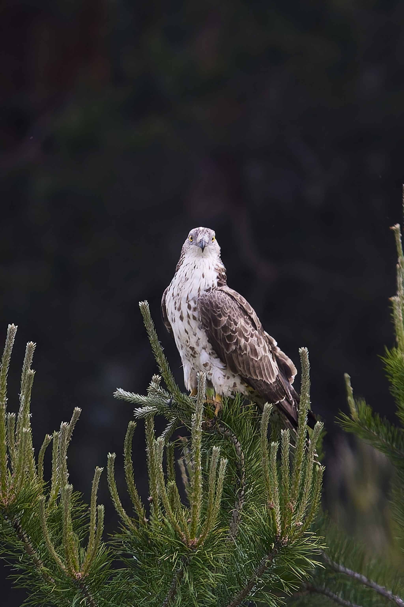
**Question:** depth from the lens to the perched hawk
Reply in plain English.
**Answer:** The perched hawk has a depth from the camera of 1.81 meters.

